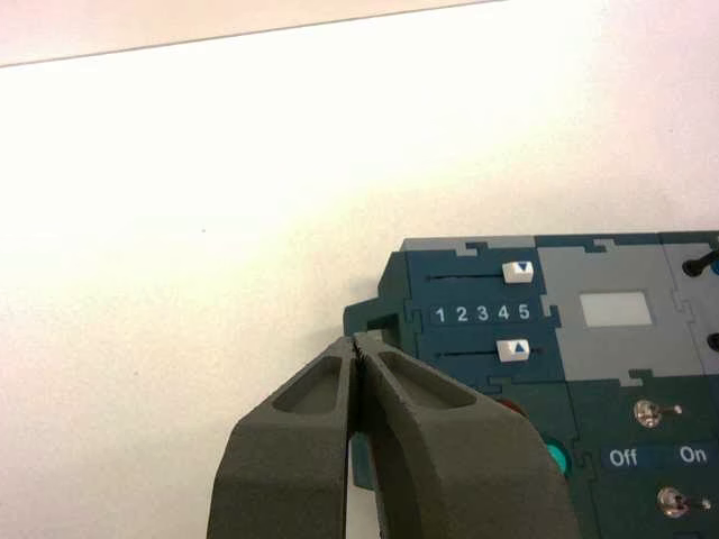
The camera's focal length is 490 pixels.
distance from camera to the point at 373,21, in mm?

570 mm.

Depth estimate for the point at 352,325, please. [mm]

339 mm.

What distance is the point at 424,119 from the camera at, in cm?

52.2 cm.

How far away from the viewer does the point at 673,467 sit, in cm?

32.4 cm.

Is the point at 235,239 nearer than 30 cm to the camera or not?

No.

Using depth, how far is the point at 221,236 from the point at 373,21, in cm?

32.2 cm.

